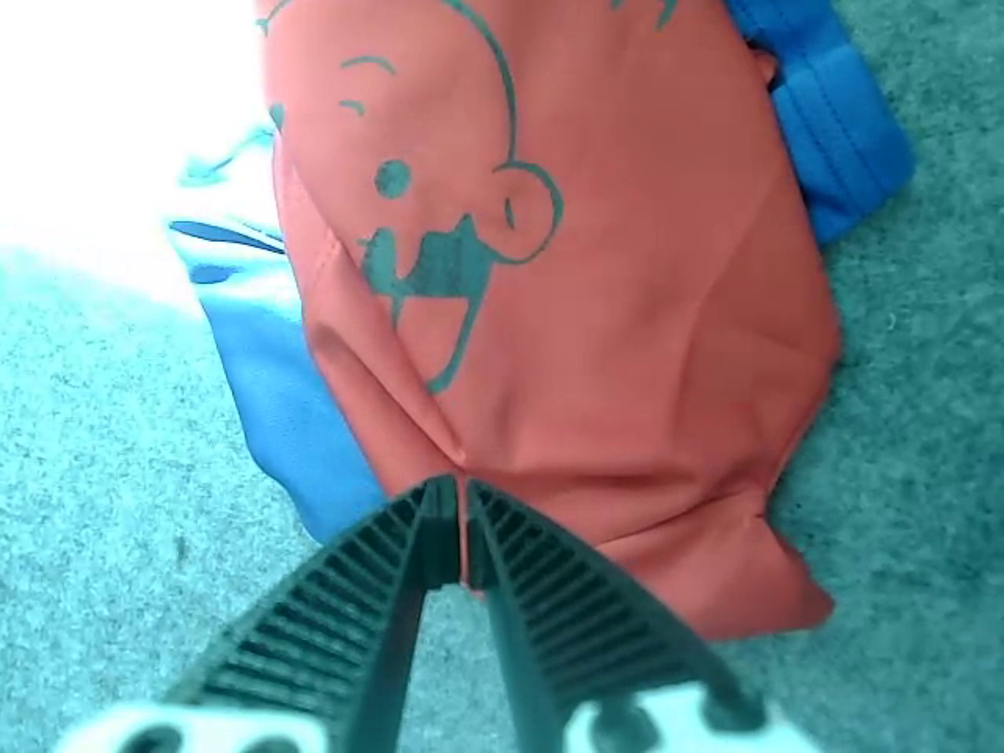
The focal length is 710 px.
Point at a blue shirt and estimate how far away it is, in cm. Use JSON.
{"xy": [291, 425], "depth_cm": 21.2}
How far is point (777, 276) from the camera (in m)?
0.192
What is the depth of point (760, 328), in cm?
19.4
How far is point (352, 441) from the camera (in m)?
0.207
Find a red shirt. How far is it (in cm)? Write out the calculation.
Position in the image: (628, 283)
Endpoints: (305, 320), (838, 320)
Apparent span = 838 - 305 = 533 px
True span ≈ 14.7 cm
Depth = focal length · true span / apparent span = 710 · 14.7 / 533 = 19.6 cm
